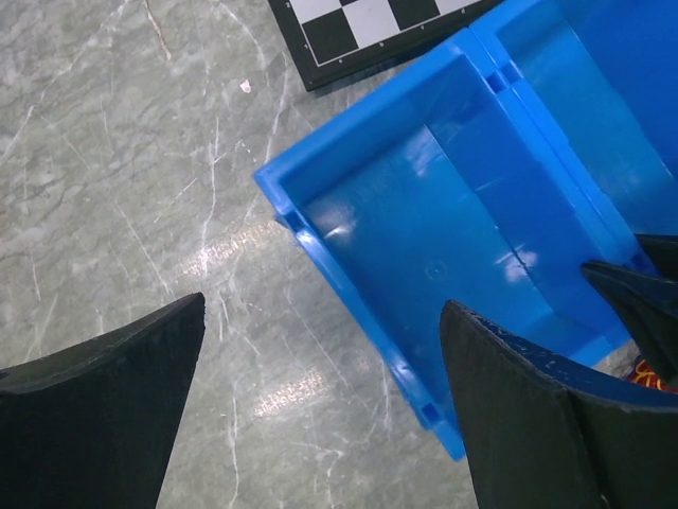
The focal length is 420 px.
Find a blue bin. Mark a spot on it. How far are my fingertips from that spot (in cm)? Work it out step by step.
Where the fingertips would meet: pixel (321, 306), depth ≈ 14.9 cm
Blue bin: pixel (446, 190), depth ≈ 35.1 cm
Forward = object depth - fingertip depth = 35.1 - 14.9 = 20.2 cm
Right of the fingertips ≈ 9.8 cm
Down from the fingertips ≈ -7.4 cm
Total distance = √(forward² + right² + down²) = √(20.2² + 9.8² + (-7.4)²) = 23.6 cm
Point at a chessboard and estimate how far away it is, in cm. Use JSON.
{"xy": [335, 37], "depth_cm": 32.5}
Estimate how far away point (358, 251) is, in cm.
34.8
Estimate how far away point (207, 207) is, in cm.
34.5
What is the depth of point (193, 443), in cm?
34.9
